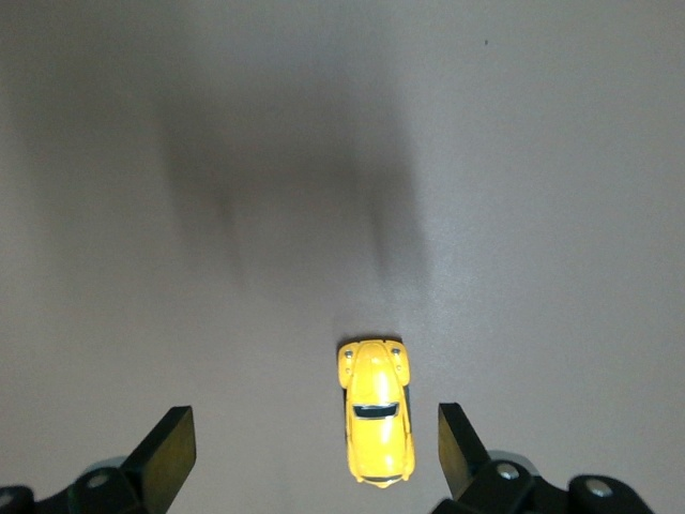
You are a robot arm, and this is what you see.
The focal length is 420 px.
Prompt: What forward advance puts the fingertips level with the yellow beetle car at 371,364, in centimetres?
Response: 7.9 centimetres

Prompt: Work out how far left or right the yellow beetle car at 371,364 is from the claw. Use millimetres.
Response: 27 millimetres right

